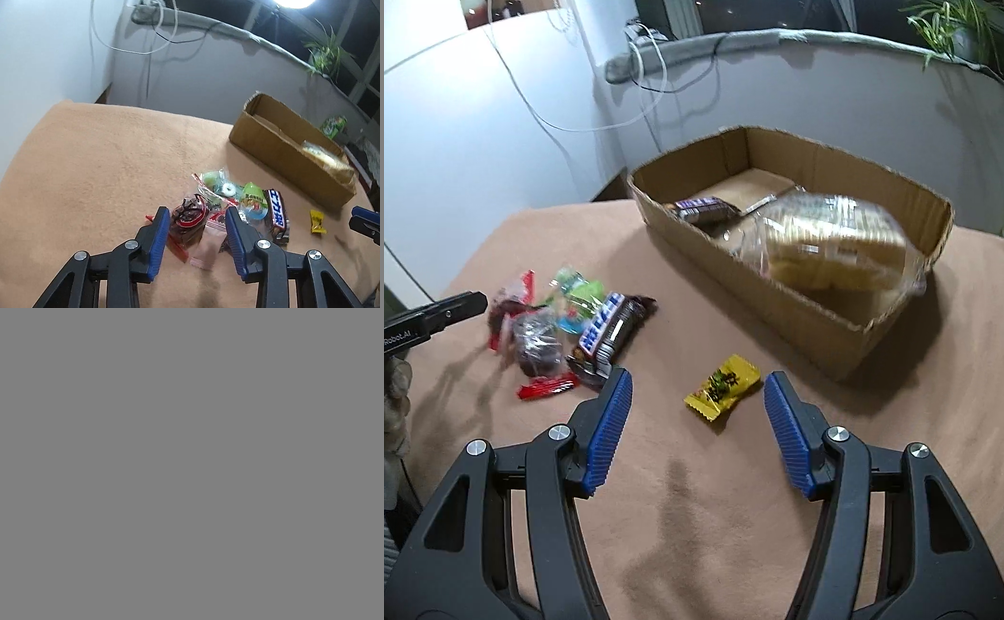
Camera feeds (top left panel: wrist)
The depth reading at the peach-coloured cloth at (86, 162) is 18.7 centimeters.
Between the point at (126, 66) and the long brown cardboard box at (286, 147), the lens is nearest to the long brown cardboard box at (286, 147).
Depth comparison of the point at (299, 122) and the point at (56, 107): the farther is the point at (299, 122).
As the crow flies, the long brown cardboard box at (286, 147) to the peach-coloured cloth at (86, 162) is 27.1 centimeters.
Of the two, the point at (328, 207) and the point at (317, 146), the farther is the point at (317, 146).
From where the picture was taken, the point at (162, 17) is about 45.8 centimeters away.
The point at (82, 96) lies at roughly 39.6 centimeters from the camera.
